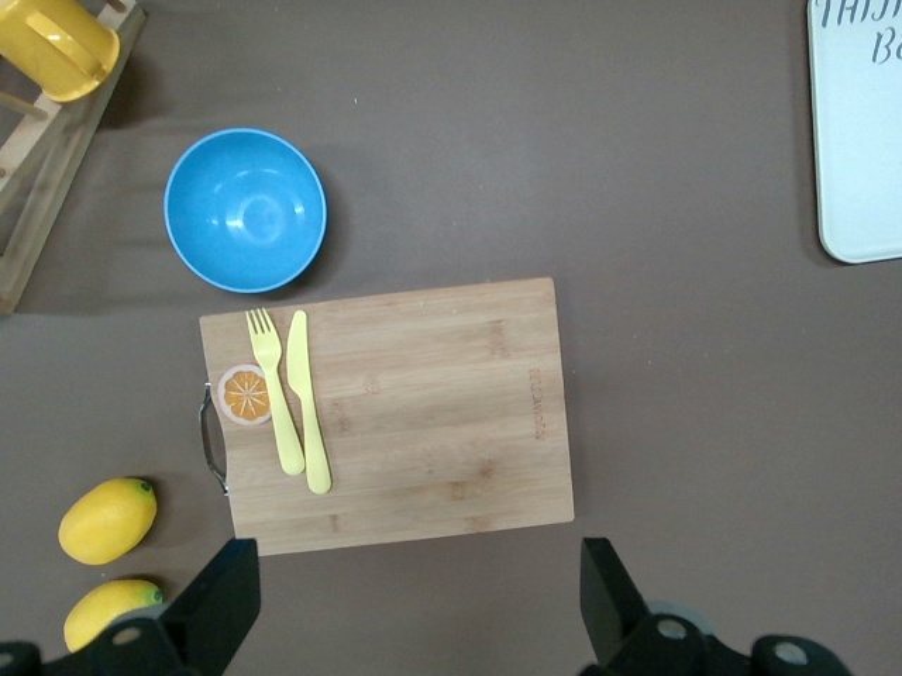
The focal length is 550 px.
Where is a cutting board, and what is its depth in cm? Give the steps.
Pixel: (440, 380)
Edge pixels: (223, 436), (563, 399)
Span in the image = sqrt((563 - 223)**2 + (436 - 399)**2) = 342 px
Physical span ~ 32.2 cm
Depth = focal length * physical span / span in the image = 550 * 32.2 / 342 = 51.8 cm
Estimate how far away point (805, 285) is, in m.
0.521
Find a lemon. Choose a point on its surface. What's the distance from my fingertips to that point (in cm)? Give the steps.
Where the fingertips would meet: at (421, 550), depth ~ 16.4 cm
Lemon: at (110, 517), depth ~ 48.0 cm
Forward = object depth - fingertip depth = 48.0 - 16.4 = 31.6 cm
Right of the fingertips ~ -29.6 cm
Down from the fingertips ~ 9.2 cm
Total distance = sqrt(forward**2 + right**2 + down**2) = sqrt(31.6**2 + (-29.6)**2 + 9.2**2) = 44.3 cm
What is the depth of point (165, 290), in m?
0.510
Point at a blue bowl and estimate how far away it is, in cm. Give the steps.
Pixel: (245, 200)
Edge pixels: (245, 128), (245, 292)
Span in the image = 292 - 128 = 164 px
Physical span ~ 13.5 cm
Depth = focal length * physical span / span in the image = 550 * 13.5 / 164 = 45.3 cm
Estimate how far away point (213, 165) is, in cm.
46.3
